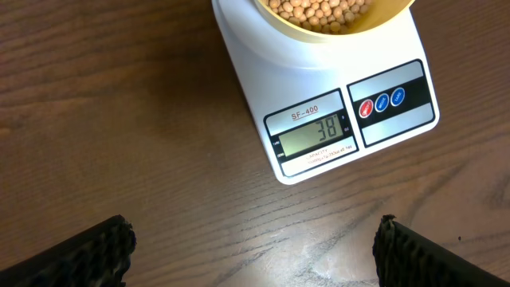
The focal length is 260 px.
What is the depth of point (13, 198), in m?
0.219
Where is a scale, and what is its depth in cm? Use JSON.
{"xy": [340, 96], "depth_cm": 21.0}
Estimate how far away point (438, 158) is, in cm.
23.8
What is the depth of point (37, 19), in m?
0.217
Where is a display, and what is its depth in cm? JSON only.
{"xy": [319, 131], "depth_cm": 21.2}
